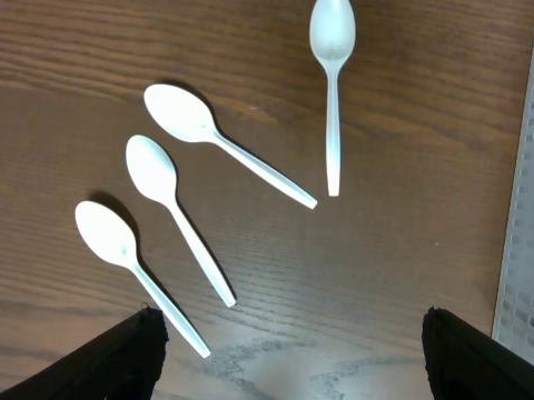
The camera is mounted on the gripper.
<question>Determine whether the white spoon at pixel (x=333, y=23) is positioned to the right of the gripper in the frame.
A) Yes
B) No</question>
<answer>A) Yes</answer>
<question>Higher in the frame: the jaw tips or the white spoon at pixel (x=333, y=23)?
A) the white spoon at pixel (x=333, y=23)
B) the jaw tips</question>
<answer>A) the white spoon at pixel (x=333, y=23)</answer>
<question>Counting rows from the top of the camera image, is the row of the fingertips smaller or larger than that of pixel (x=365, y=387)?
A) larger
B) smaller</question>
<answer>B) smaller</answer>
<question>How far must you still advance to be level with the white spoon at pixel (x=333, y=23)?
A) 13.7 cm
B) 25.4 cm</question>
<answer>B) 25.4 cm</answer>
